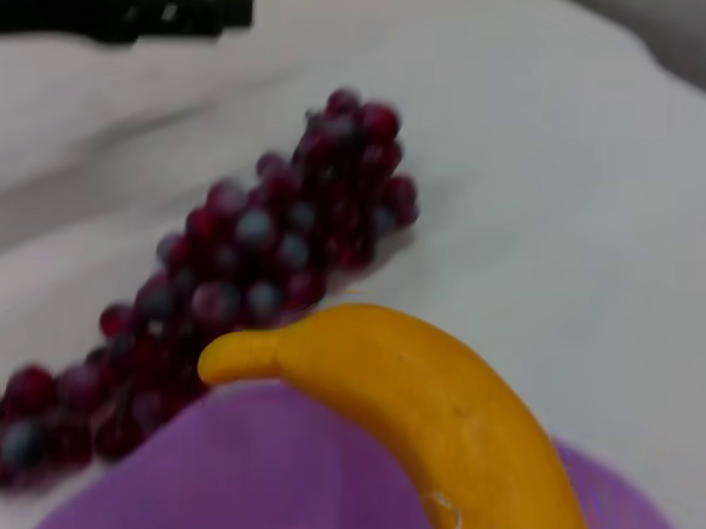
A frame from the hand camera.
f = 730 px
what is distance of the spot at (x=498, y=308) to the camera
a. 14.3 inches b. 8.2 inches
a
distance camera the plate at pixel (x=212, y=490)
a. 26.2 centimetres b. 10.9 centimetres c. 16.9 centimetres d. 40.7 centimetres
a
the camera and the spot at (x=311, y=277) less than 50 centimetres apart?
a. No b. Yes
b
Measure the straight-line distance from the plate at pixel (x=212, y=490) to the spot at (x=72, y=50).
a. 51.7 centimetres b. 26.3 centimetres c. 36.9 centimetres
c
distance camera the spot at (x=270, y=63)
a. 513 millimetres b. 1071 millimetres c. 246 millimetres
a
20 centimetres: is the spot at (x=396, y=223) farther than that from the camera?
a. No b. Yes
b
